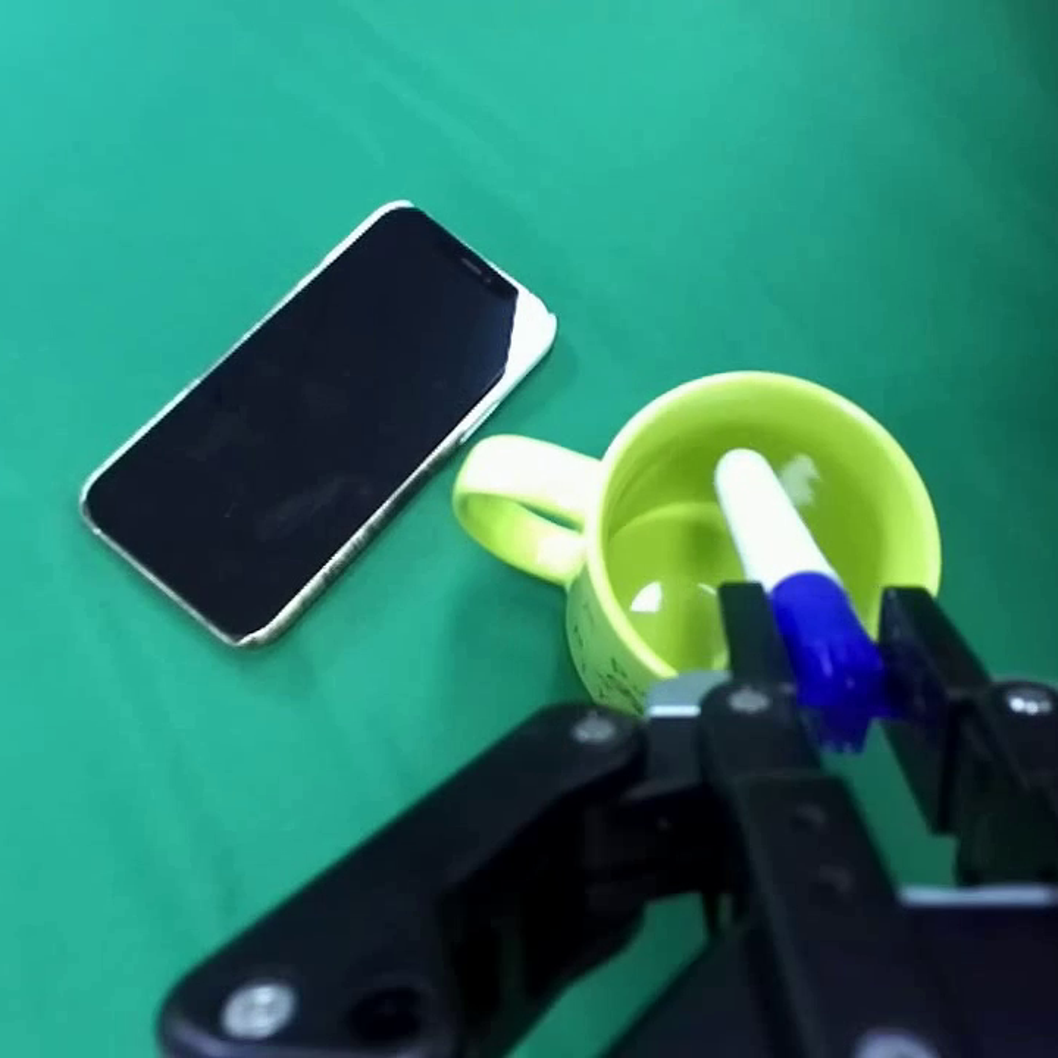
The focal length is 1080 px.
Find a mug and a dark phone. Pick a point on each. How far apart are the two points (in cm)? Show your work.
Mug: pixel (603, 523), depth ≈ 25.2 cm
Dark phone: pixel (250, 490), depth ≈ 33.0 cm
Offset across the image ≈ 11.1 cm
Depth offset = 33.0 - 25.2 = 7.8 cm
Straight-line distance = √(offset across the image² + depth offset²) = √(11.1² + 7.8²) = 13.6 cm
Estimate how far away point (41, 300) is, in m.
0.34
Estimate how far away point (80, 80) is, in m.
0.37
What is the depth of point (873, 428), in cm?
26.3
